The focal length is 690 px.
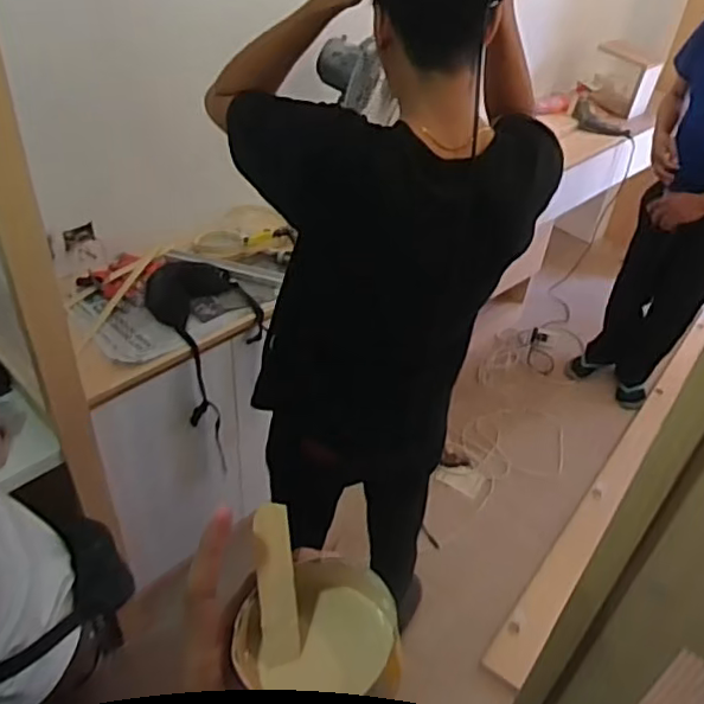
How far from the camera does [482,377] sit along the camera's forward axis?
2.852 metres

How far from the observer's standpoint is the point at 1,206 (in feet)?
3.455

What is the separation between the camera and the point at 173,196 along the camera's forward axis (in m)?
2.091

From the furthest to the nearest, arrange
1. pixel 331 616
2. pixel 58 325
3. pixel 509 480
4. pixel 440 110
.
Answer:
pixel 509 480
pixel 58 325
pixel 440 110
pixel 331 616

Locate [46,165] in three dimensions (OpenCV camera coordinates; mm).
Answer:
(-738, -451, 1676)

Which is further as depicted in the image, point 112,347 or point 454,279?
point 112,347

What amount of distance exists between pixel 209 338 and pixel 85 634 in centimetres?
80.0

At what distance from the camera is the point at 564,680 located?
54.6 centimetres

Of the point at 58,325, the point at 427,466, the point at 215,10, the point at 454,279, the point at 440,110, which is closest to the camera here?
the point at 440,110

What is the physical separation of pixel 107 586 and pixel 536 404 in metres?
2.073

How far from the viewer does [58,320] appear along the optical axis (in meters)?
1.214

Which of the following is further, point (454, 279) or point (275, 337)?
point (275, 337)

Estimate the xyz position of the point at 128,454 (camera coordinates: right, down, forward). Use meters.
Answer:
(-0.504, 0.231, 1.564)

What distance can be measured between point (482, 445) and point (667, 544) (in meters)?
2.199

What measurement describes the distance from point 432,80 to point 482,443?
6.036 feet

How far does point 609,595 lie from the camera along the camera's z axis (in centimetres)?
46.2

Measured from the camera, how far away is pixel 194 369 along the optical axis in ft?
5.268

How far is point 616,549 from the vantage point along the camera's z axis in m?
0.435

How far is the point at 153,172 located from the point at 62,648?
142.2 centimetres

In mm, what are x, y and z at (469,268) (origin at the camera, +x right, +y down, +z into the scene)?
(173, -123, 1018)

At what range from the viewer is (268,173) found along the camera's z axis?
1.027 metres

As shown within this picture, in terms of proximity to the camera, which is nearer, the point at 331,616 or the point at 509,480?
the point at 331,616

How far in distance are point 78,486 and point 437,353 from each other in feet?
2.625
